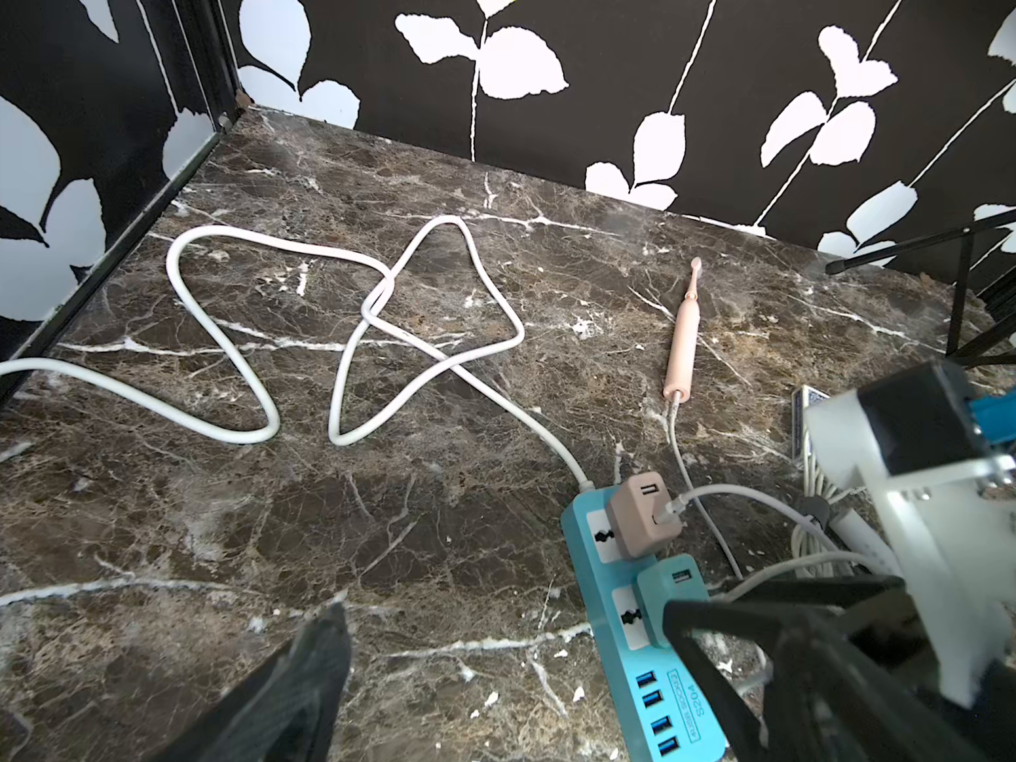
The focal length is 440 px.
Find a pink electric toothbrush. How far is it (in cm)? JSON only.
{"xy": [681, 340], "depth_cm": 45.8}
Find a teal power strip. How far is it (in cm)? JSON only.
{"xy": [651, 686], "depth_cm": 26.1}
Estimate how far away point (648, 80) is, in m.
0.535
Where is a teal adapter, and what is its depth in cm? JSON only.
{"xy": [662, 582], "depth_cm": 25.3}
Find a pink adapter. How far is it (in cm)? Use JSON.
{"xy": [641, 513], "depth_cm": 27.2}
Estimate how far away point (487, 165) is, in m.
0.574
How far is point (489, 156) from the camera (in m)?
0.602
